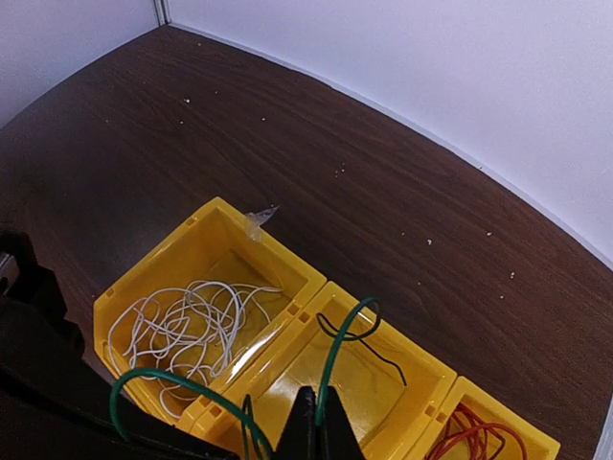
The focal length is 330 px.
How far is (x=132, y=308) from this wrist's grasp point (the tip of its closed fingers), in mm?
200

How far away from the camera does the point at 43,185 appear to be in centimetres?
36.6

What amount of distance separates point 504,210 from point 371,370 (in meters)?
0.276

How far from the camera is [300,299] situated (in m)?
0.226

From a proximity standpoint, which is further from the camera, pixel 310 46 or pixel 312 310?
pixel 310 46

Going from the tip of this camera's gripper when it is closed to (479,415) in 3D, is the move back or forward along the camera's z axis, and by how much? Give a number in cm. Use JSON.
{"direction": "forward", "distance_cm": 9.6}

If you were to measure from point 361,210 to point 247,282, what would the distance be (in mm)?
150

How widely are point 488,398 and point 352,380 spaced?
120mm

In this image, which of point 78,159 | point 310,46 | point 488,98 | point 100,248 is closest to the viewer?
point 100,248

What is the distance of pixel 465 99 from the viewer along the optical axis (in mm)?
391

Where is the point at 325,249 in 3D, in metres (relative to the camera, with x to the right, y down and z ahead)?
(0.014, 0.022, 0.337)

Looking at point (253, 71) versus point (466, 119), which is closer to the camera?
point (466, 119)

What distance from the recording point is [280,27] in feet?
1.651

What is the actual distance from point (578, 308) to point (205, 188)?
494mm

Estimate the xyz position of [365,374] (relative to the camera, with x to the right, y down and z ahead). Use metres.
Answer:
(0.048, 0.130, 0.268)

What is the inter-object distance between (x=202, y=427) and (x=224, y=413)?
0.060ft

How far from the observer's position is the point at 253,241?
0.253 meters

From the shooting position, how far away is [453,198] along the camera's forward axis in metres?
0.384

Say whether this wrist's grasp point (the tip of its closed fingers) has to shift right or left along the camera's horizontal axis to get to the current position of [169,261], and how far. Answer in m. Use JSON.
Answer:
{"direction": "left", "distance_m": 0.119}

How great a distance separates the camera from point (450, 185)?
1.301 feet

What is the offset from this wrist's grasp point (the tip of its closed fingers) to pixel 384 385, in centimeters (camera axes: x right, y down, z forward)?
(6.4, 8.6, 17.1)

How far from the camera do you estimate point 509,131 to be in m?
0.375

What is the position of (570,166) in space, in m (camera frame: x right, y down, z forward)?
(0.349, -0.083, 0.336)

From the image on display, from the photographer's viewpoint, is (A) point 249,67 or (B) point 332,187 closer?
(B) point 332,187

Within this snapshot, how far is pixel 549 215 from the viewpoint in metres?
0.394

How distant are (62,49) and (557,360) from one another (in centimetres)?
104.2

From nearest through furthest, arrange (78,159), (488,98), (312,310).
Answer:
(312,310) < (488,98) < (78,159)
